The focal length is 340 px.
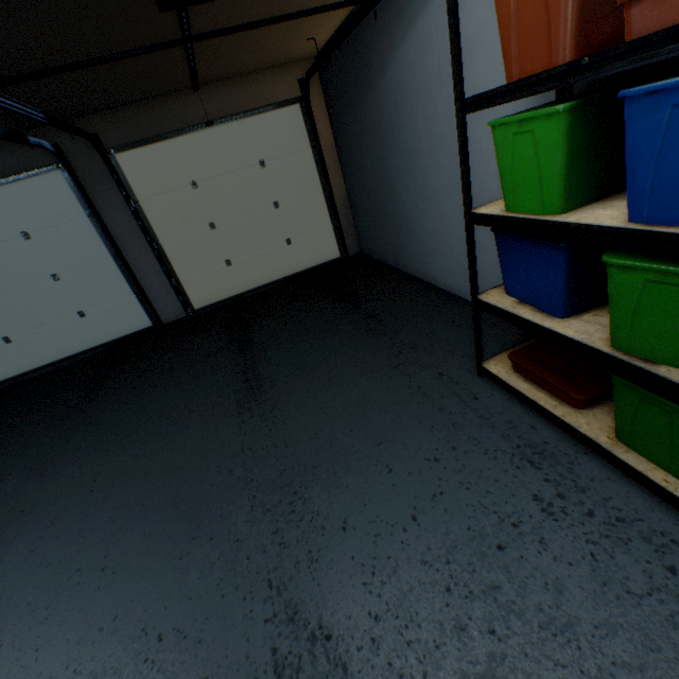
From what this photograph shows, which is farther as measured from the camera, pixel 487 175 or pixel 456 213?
pixel 456 213

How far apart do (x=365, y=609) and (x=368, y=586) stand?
0.08 metres

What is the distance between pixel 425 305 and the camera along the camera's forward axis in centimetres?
322

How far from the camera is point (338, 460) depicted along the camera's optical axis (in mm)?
1891

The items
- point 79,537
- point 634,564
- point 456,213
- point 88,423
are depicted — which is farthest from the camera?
point 88,423

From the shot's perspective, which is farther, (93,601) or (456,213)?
(456,213)

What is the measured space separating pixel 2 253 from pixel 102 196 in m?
1.28

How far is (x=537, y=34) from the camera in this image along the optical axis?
1122 millimetres

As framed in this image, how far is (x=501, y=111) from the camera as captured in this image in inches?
79.0

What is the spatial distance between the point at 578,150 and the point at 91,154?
474cm

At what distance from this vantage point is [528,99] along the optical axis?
1821mm

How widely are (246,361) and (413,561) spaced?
2.29 meters

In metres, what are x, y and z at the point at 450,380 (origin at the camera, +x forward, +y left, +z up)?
(2.22, -0.72, -0.27)

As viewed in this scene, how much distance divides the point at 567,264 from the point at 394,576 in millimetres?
1417

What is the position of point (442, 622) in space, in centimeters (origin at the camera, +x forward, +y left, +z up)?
(117, -36, -97)

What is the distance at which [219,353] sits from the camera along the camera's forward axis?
11.5 feet

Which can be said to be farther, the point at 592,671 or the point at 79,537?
the point at 79,537

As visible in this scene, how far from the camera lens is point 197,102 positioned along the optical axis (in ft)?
13.0

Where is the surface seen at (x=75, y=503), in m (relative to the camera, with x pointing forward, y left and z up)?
(2.15, 1.67, -1.04)

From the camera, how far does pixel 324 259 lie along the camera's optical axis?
5.17m

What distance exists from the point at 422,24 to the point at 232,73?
8.01 feet

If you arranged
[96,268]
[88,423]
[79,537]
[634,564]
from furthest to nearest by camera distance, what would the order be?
[96,268] > [88,423] > [79,537] > [634,564]

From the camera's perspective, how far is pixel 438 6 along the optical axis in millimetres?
2139
